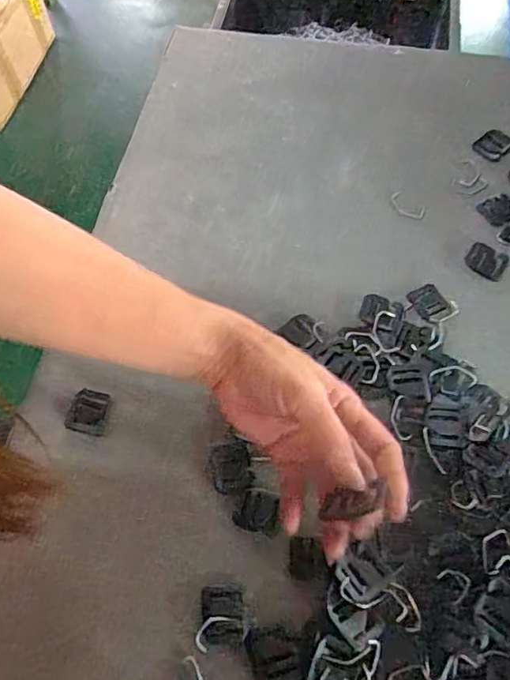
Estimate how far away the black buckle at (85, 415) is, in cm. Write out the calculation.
Edge pixels: (94, 390), (82, 434)
Actual size ≈ 3.6 cm
Size in the image = √((94 - 82)² + (434 - 390)²) = 46 px
Focal length ≈ 540 px
Distance = focal length · actual size / size in the image = 540 · 3.6 / 46 = 42.3 cm
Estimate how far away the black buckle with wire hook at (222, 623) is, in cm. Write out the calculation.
Edge pixels: (206, 586), (205, 652)
Actual size ≈ 4.4 cm
Size in the image = √((206 - 205)² + (652 - 586)²) = 66 px
Distance = focal length · actual size / size in the image = 540 · 4.4 / 66 = 36.0 cm
